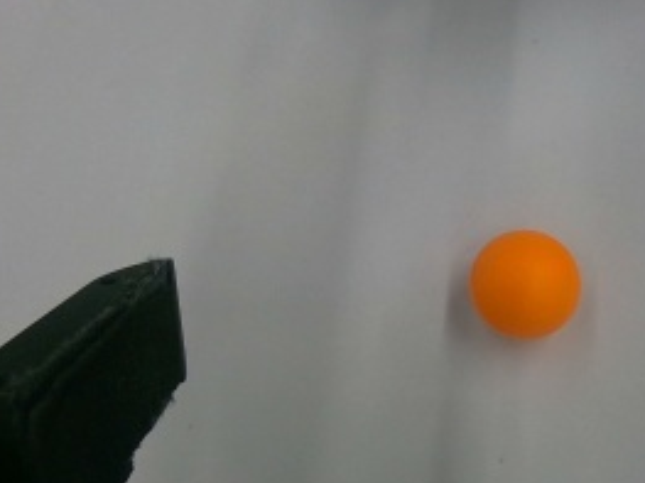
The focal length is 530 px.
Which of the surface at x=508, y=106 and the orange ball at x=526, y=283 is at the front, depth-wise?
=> the orange ball at x=526, y=283
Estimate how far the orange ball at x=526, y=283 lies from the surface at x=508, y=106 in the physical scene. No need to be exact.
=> about 10 centimeters
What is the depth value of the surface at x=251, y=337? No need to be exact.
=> about 24 centimeters
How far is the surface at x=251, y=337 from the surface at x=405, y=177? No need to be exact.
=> about 10 centimeters
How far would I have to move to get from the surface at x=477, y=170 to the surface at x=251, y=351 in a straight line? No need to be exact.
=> about 13 centimeters
